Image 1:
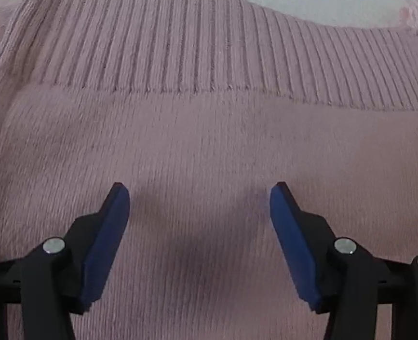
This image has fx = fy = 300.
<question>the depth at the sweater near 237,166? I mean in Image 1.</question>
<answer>about 14.8 centimetres</answer>
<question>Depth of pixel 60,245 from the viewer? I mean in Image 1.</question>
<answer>about 7.7 centimetres</answer>
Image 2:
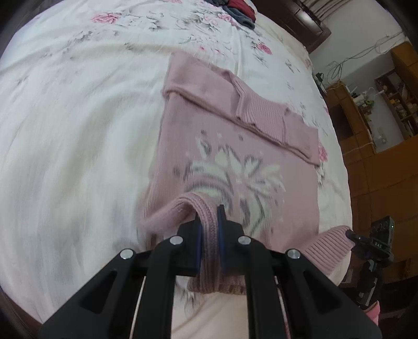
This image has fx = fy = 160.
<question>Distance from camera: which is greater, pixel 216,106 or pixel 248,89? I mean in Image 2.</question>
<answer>pixel 248,89</answer>
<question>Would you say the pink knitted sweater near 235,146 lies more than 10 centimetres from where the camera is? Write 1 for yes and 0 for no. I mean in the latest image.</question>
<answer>1</answer>
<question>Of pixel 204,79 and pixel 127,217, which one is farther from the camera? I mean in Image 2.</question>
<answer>pixel 204,79</answer>
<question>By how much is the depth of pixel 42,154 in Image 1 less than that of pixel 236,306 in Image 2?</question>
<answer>5.0 centimetres</answer>
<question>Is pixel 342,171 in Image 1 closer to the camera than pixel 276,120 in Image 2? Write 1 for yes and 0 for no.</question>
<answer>1</answer>
